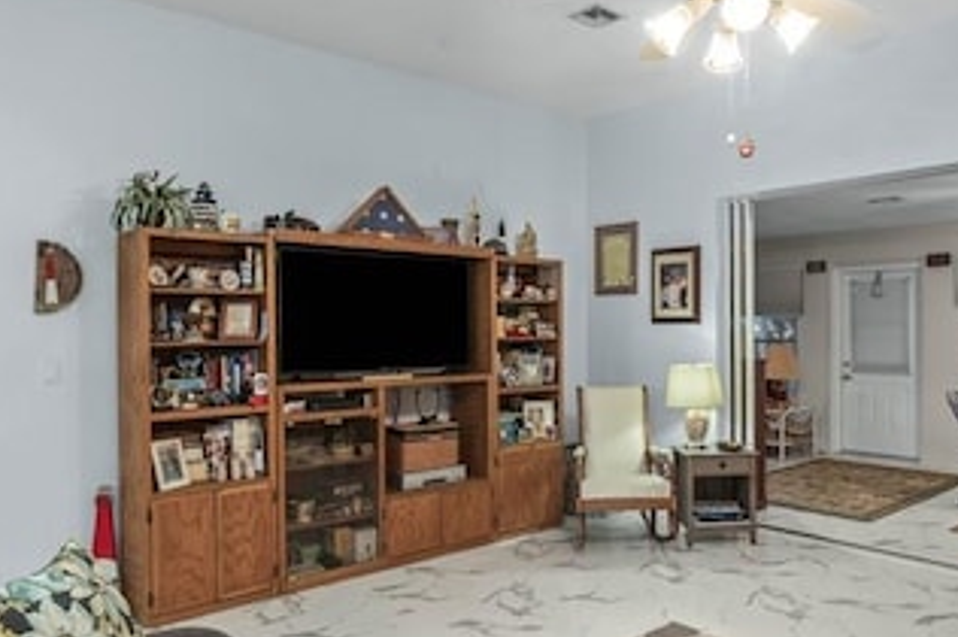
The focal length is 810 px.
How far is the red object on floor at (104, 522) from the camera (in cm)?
371.1
